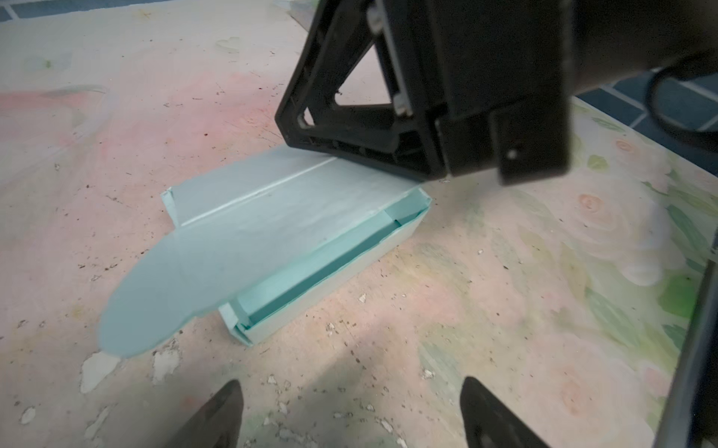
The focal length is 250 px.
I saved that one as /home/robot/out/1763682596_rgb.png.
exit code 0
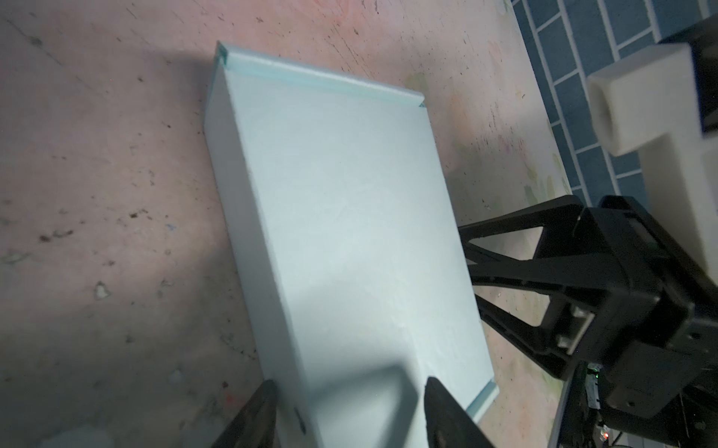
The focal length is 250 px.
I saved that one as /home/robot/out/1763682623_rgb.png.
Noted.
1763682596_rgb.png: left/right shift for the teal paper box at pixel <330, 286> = Left: 0.4 inches
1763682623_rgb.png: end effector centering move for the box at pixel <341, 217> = Left: 0.1 inches; up: 2.1 inches
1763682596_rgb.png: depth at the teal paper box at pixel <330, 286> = 7.0 inches
